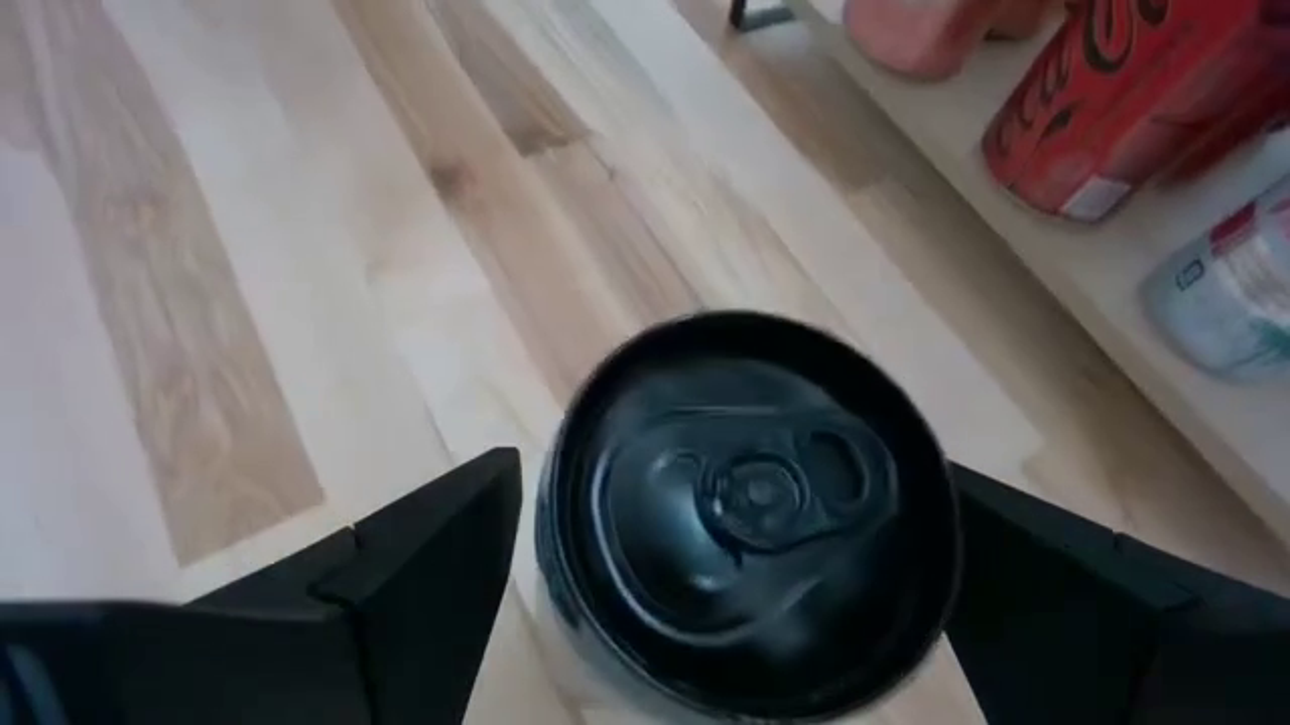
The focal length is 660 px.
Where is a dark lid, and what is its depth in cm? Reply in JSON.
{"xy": [750, 482], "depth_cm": 9.1}
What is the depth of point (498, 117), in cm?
32.0
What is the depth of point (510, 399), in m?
0.254
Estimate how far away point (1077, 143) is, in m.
0.241
